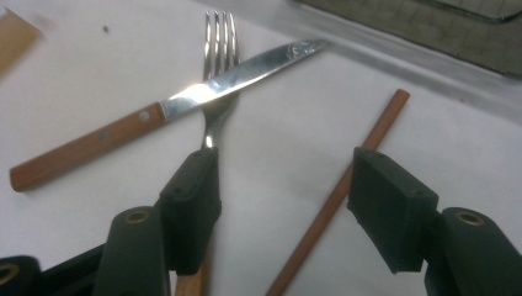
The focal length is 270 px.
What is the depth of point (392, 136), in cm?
14.5
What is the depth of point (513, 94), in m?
0.142
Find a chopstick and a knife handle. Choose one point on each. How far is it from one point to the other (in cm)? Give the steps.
Chopstick: at (399, 99), depth ≈ 14.8 cm
Knife handle: at (57, 162), depth ≈ 15.5 cm
Difference in the image plane ≈ 19.9 cm
Depth difference = 15.5 - 14.8 = 0.7 cm
Distance = sqrt(difference in the image plane^2 + depth difference^2) = sqrt(19.9^2 + 0.7^2) = 19.9 cm
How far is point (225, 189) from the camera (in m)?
0.149
